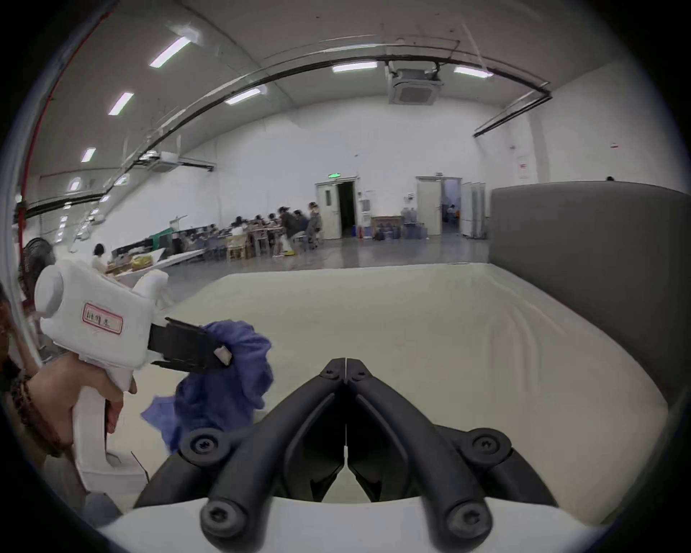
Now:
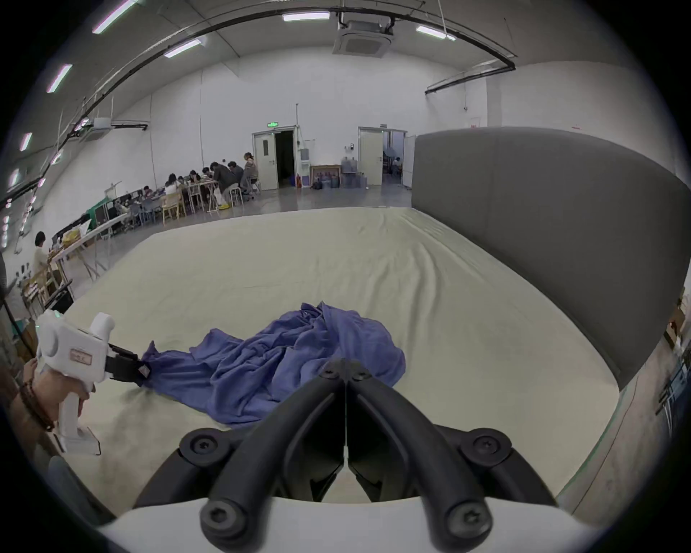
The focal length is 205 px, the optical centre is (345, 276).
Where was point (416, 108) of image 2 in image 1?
[467, 153]
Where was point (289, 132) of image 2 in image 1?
[350, 183]
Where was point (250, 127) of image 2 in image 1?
[312, 178]
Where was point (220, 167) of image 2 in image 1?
[287, 214]
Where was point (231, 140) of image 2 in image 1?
[295, 188]
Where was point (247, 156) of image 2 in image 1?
[312, 205]
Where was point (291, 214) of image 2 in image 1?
[378, 271]
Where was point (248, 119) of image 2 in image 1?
[310, 169]
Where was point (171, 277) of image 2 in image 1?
[269, 329]
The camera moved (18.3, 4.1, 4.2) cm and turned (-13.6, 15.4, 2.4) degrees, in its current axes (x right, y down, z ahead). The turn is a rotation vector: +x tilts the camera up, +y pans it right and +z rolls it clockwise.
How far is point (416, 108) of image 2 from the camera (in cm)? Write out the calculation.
In image 1: (467, 153)
Lens distortion: too large to triangulate
Depth by eye ≈ 548.6 cm
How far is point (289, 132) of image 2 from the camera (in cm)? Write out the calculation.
In image 1: (350, 183)
Lens distortion: too large to triangulate
Depth by eye ≈ 566.3 cm
